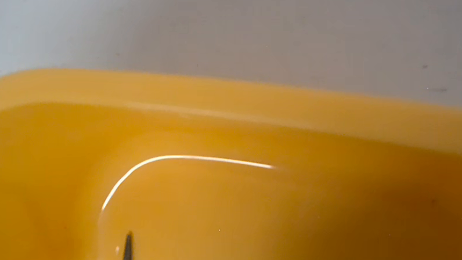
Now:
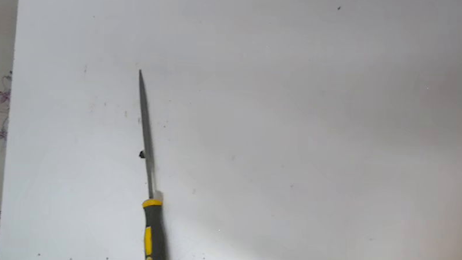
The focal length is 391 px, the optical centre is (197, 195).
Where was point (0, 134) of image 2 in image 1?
out of view
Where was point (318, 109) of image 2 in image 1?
out of view
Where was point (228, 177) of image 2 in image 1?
out of view
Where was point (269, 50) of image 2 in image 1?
out of view
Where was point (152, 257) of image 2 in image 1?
out of view
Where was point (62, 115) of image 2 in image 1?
out of view
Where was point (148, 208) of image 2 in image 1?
out of view
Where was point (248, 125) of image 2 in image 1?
out of view
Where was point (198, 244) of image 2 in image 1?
out of view
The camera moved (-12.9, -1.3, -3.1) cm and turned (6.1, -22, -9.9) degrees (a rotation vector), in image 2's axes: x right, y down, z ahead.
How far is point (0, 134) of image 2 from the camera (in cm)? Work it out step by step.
In image 1: out of view, so can't triangulate
Depth ≈ 60.0 cm
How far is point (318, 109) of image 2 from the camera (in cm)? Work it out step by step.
In image 1: out of view, so can't triangulate
Depth ≈ 24.5 cm
